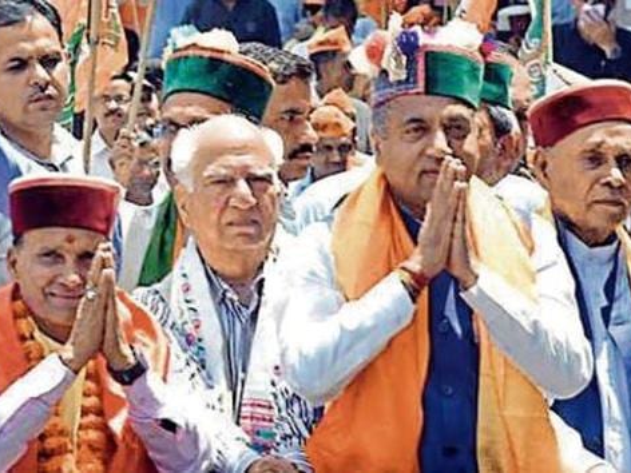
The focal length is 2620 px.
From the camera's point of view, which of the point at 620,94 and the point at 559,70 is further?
the point at 559,70

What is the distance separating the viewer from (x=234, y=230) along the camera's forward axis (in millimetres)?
6482

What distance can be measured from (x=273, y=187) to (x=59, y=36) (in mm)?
1204

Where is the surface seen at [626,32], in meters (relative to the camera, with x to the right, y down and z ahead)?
(1.54, -1.01, 12.98)

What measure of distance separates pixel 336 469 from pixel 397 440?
17cm

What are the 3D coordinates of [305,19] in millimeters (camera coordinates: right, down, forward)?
(-52, -1125, 13579)

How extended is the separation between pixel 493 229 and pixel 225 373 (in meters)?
0.79

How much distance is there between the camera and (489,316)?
5959 mm

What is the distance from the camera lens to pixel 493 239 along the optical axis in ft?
20.3

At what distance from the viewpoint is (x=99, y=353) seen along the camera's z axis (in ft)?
19.5

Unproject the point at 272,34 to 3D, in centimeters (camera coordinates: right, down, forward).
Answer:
(-21, -96, 1242)

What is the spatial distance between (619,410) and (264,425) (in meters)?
0.95

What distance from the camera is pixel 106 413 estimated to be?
20.1 feet

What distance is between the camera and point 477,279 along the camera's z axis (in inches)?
235

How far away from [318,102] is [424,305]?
4214 mm

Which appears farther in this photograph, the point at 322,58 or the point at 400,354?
the point at 322,58

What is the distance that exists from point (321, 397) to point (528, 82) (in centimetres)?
325

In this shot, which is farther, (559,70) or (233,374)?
(559,70)

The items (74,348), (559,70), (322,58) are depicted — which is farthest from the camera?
(322,58)

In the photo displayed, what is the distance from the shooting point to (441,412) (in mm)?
6114

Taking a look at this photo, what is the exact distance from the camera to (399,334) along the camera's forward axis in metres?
6.11

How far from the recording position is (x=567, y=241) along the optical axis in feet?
22.6

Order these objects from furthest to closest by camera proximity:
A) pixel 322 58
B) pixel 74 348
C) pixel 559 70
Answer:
pixel 322 58
pixel 559 70
pixel 74 348
